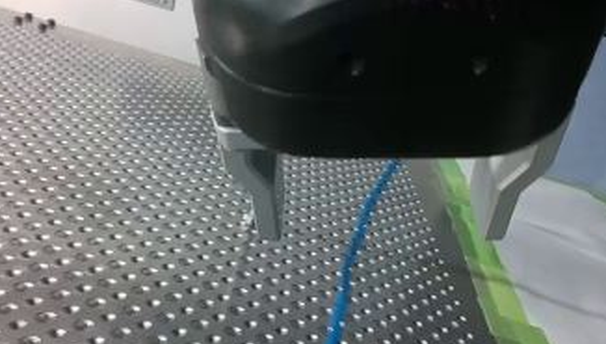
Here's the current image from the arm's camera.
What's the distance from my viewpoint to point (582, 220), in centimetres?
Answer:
Maybe 74.8 centimetres.
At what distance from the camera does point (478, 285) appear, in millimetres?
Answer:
About 474 millimetres from the camera.
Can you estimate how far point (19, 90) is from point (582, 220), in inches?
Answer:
They're about 27.2 inches apart.
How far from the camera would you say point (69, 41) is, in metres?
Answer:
The camera is 0.742 metres from point (69, 41).
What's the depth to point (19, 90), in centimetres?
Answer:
The camera is 56.5 centimetres from point (19, 90).
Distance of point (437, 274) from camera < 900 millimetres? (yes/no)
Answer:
yes
